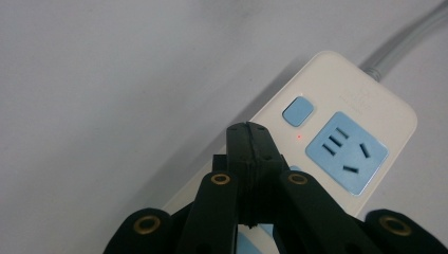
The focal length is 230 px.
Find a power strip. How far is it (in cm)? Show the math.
Location: (339, 124)
Endpoints: (286, 85), (389, 168)
Apparent span = sqrt((389 - 286)^2 + (168 - 85)^2) = 132 px
Real span: about 7.0 cm
Depth = focal length * real span / apparent span = 230 * 7.0 / 132 = 12.2 cm
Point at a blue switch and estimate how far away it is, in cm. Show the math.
Location: (297, 111)
Endpoints: (290, 104), (305, 119)
Apparent span = sqrt((305 - 290)^2 + (119 - 104)^2) = 21 px
Real span: about 1.2 cm
Depth = focal length * real span / apparent span = 230 * 1.2 / 21 = 13.1 cm
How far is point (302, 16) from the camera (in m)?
0.190
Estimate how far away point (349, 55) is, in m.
0.179
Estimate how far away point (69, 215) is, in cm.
13.1
